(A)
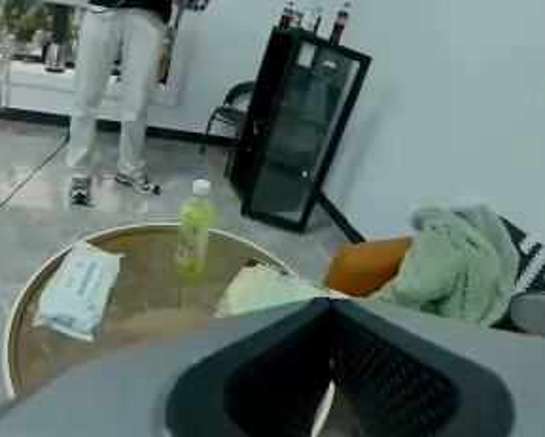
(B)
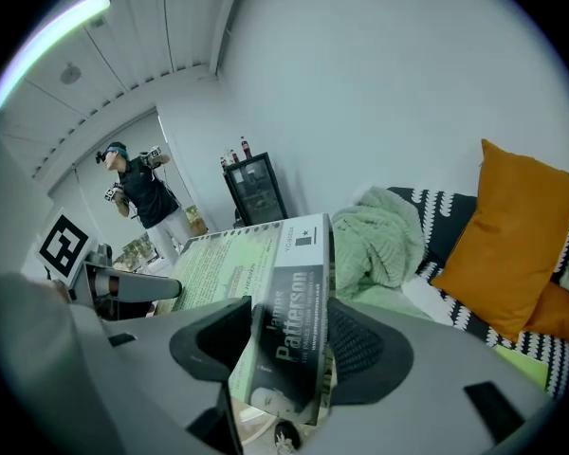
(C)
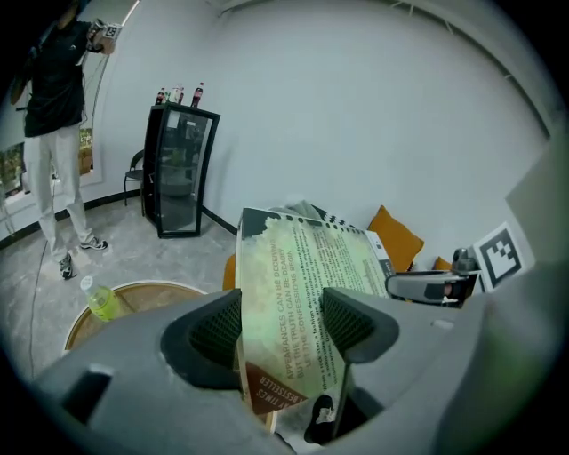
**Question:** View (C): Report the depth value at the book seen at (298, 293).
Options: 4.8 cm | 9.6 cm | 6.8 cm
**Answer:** 9.6 cm

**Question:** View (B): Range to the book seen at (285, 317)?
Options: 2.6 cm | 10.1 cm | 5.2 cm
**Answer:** 10.1 cm

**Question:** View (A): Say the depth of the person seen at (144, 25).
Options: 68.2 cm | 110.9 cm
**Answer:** 110.9 cm

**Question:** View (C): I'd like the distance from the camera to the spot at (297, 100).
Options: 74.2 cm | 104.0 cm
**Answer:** 74.2 cm

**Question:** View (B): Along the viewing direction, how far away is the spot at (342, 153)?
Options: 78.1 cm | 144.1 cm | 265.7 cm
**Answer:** 78.1 cm

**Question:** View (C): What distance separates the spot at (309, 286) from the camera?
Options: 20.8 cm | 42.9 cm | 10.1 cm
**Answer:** 10.1 cm

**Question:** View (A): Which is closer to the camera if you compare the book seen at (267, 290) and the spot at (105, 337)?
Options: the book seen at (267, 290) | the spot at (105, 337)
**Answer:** the spot at (105, 337)

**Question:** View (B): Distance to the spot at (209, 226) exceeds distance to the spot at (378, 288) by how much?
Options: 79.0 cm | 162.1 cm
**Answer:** 162.1 cm

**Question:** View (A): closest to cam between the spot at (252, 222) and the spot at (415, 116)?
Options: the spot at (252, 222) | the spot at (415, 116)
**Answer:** the spot at (415, 116)

